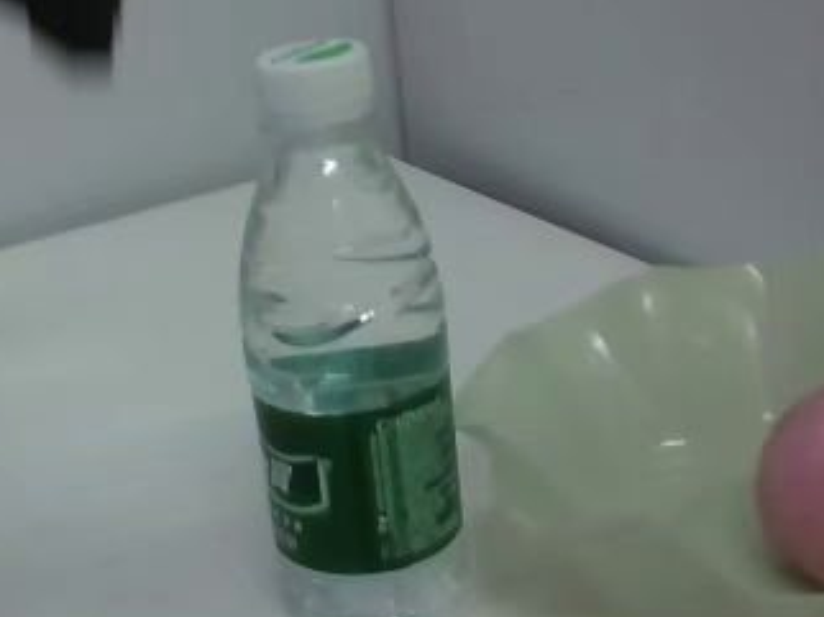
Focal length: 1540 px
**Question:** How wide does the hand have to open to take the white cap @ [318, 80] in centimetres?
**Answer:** about 3.0 cm

